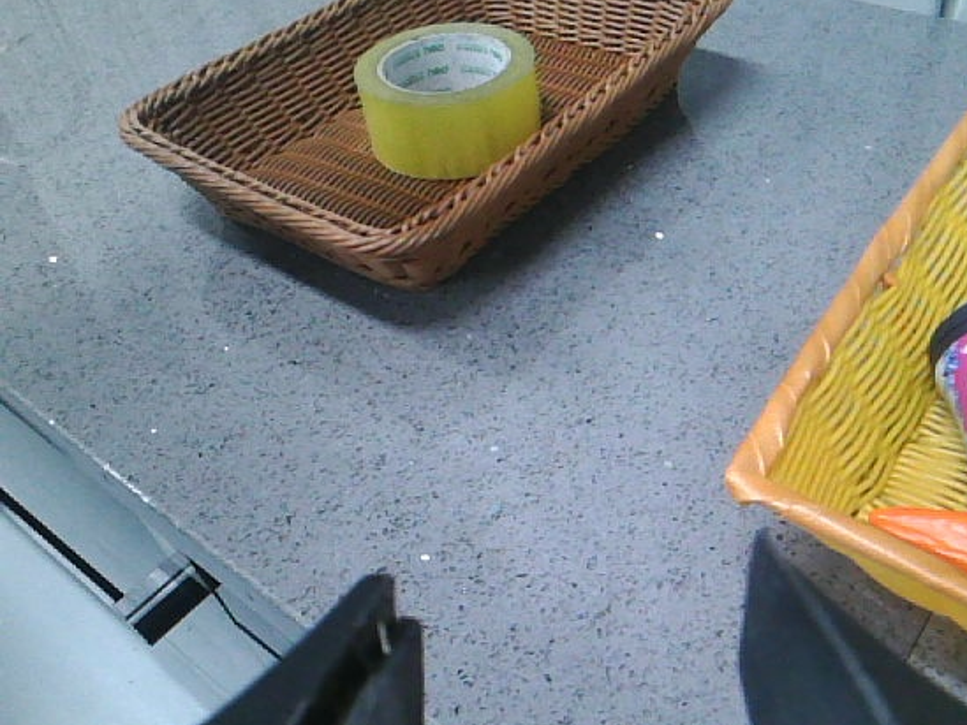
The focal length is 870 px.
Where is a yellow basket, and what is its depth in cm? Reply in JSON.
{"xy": [855, 435], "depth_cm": 34.7}
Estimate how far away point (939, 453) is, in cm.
36.8
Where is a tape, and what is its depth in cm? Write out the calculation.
Pixel: (479, 101)
Endpoints: (364, 111), (535, 90)
Size in pixels = √((535 - 364)² + (111 - 90)²) = 172 px
Actual size ≈ 10.4 cm
Depth = focal length · actual size / size in pixels = 870 · 10.4 / 172 = 52.6 cm
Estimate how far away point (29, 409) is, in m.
0.45
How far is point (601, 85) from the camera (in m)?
0.49
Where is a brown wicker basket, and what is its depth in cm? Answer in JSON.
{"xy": [259, 127], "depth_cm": 57.1}
